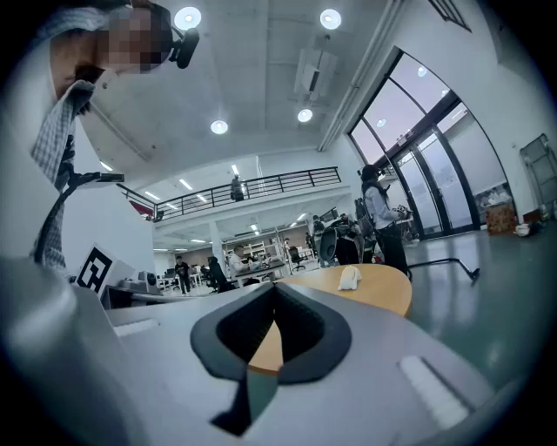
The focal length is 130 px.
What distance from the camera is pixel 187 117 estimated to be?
290.0 cm

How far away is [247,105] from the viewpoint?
10.569 feet

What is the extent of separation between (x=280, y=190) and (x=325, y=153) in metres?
2.487

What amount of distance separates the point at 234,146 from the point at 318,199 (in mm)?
3458

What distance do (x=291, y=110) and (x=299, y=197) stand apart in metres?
3.031

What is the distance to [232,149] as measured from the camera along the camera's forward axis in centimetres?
416.0

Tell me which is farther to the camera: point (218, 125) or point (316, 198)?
point (316, 198)

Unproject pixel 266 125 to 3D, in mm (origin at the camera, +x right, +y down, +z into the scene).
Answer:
(-391, -3354, 4107)

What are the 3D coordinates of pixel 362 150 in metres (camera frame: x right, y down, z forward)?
(2.717, -2.226, 3.497)

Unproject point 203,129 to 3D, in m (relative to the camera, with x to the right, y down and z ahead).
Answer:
(-2.472, -2.999, 3.510)

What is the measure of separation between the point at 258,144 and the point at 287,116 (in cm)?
141.9

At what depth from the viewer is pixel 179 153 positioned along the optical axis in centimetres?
378.6

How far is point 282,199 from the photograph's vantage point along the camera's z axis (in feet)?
12.994

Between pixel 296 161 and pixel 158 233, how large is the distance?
17.602 feet

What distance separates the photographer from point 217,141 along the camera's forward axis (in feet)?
13.099

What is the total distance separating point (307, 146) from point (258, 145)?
184.7cm

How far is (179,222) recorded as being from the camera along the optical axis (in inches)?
140.78

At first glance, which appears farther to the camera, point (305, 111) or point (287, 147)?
point (287, 147)

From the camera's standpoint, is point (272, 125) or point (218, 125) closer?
point (218, 125)

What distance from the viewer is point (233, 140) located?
4116 mm

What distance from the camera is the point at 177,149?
3.712 meters
